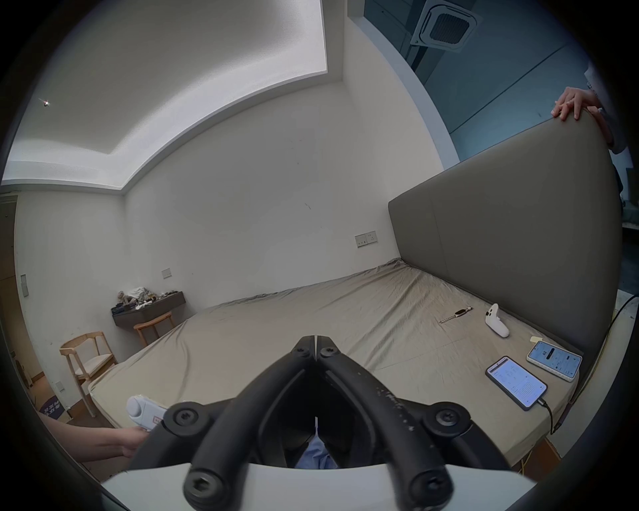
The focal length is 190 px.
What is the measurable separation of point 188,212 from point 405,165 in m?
1.989

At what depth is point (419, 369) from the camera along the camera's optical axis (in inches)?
14.94

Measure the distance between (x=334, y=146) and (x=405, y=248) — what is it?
1.028 metres

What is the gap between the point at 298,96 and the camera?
1399 mm

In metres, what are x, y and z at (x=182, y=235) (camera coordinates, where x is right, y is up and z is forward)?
(-1.447, 0.216, 1.653)

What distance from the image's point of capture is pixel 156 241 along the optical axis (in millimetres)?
1695

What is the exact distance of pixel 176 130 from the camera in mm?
1443

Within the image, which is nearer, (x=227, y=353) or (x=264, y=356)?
(x=264, y=356)

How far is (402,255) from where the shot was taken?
1402 millimetres

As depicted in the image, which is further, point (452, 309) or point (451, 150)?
point (451, 150)

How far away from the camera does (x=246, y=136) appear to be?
4.873 feet

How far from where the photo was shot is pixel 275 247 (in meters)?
1.594

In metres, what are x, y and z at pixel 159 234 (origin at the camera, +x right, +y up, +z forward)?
(-1.872, 0.250, 1.679)

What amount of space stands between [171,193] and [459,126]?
23.352 feet

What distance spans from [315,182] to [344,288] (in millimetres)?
897

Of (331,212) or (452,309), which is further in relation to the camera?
(331,212)

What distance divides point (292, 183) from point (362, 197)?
1.973 feet

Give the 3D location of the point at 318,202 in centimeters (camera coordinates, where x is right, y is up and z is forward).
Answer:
(-1.0, 44.4, 152.3)

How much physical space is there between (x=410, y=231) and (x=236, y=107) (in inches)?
75.68

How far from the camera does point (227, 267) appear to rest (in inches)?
65.01

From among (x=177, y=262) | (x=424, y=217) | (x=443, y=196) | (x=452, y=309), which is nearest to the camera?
(x=452, y=309)

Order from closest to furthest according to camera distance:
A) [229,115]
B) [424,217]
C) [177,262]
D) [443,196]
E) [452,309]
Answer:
[452,309] → [443,196] → [424,217] → [229,115] → [177,262]

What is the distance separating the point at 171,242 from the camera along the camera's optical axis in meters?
1.675
